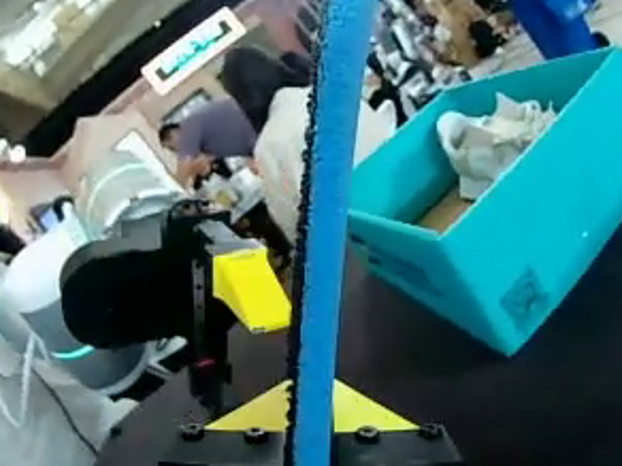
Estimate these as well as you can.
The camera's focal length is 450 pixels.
> What's the distance to the insole seen at (x=339, y=122) from the camera position?
0.06 metres.
> Which one is less deep in the scene, the spot at (x=160, y=41) or the spot at (x=512, y=194)?
The spot at (x=512, y=194).
> Please compare the spot at (x=265, y=5) and the spot at (x=47, y=5) and say which is nearer to the camera.
The spot at (x=47, y=5).
> checking depth order, the spot at (x=561, y=164) or the spot at (x=118, y=90) nearer the camera?
The spot at (x=561, y=164).
> i need the depth for the spot at (x=520, y=464)
0.27 metres.
